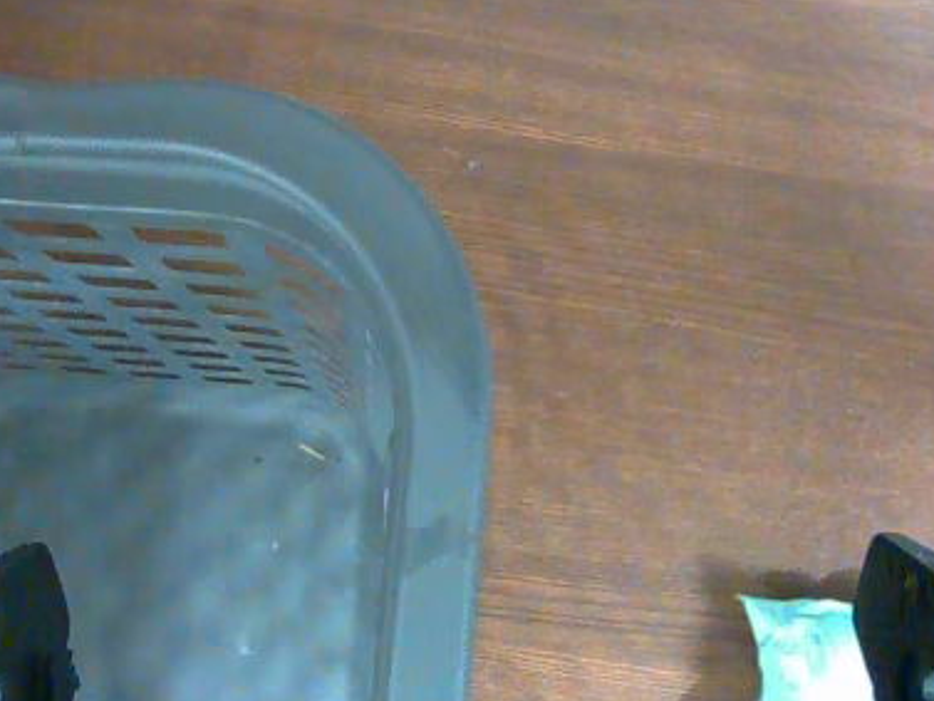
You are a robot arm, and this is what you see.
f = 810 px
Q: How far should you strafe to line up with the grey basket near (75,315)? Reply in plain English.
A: Centering the tool tip on the grey basket near (75,315) calls for a sideways translation of 15 cm left.
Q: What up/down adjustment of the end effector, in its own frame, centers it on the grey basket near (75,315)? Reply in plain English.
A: In the gripper's frame, the vertical correction needed to align with the grey basket near (75,315) is 7 cm down.
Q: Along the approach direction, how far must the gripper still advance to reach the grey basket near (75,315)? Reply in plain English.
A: The gripper's remaining advance to be level with the grey basket near (75,315) is 21 cm.
